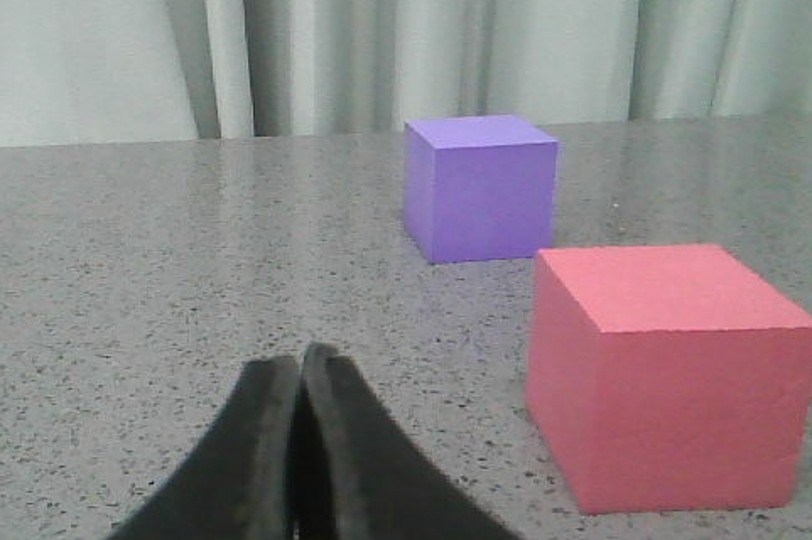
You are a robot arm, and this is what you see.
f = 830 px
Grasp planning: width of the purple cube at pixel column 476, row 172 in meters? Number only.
0.079
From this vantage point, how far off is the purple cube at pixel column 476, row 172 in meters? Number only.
0.397
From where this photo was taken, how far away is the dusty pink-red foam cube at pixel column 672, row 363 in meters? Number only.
0.223
